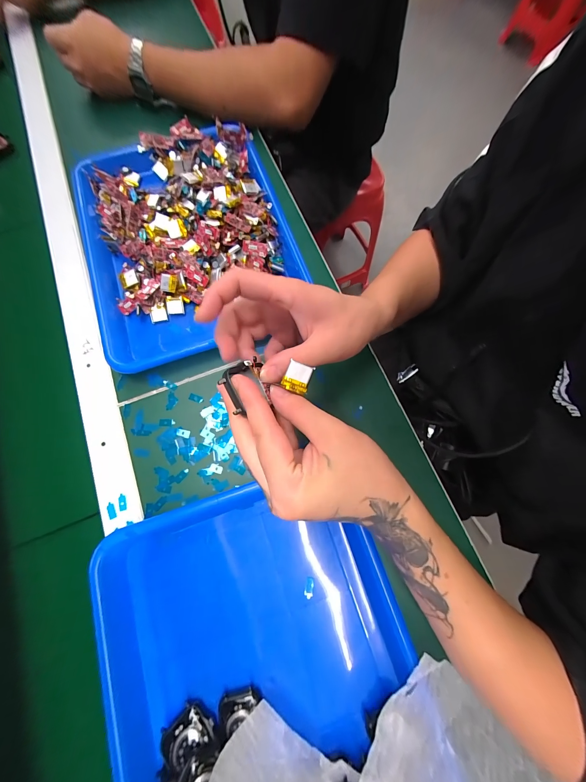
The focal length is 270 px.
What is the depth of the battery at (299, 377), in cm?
19.8
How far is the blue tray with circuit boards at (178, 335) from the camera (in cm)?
35.4
